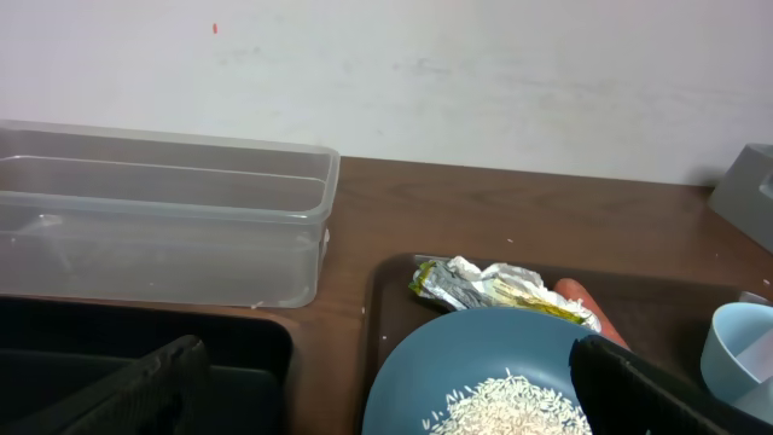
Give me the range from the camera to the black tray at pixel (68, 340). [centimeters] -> 26.6
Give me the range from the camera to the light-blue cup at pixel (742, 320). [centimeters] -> 31.4
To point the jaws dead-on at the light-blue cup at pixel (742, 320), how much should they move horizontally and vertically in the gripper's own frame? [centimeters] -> 28.6 to the right and 14.1 down
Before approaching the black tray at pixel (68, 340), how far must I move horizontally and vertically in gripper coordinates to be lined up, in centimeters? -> 22.0 to the left and 12.0 down
